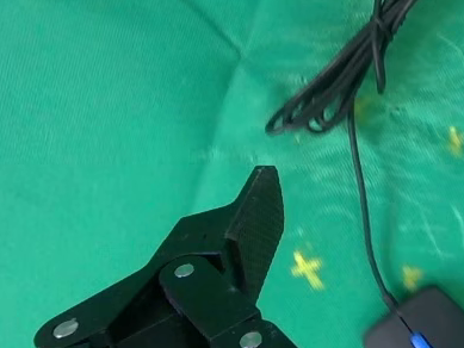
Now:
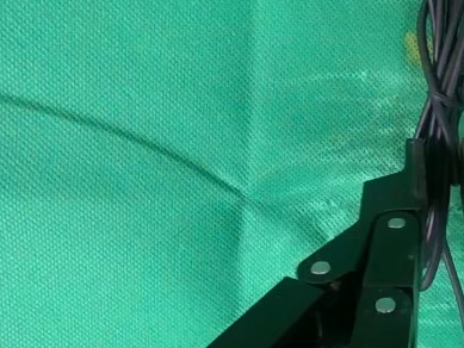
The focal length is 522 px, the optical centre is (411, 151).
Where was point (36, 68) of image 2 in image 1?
out of view
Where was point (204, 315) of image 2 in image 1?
[184, 141]
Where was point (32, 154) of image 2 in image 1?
out of view
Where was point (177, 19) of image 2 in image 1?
out of view
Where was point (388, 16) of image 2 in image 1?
out of view
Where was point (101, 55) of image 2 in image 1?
out of view
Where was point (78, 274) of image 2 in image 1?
[94, 81]
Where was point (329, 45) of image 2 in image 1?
out of view
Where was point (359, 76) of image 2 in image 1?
out of view
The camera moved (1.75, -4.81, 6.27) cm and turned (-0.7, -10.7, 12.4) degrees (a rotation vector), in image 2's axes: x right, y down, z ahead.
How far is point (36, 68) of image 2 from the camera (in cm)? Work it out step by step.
In image 1: out of view, so can't triangulate
Depth ~ 15.6 cm
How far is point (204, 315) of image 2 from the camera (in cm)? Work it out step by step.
In image 1: (184, 141)
Lens distortion: small
Corrected for the turn = (184, 141) rotated by (0.7, 10.7, -12.4) degrees = (294, 171)
Disparity in y = 171 - 315 = -144 px
Pixels from centre = 171 - 151 = 20 px
Depth = (focal length * move down - pixels from centre * move ahead) / disparity = (522 * (-4.81) - 20 * 6.27) / (-144) = (-2510.82 - 125.4) / (-144) = -2636.22 / (-144) = 18.3 cm
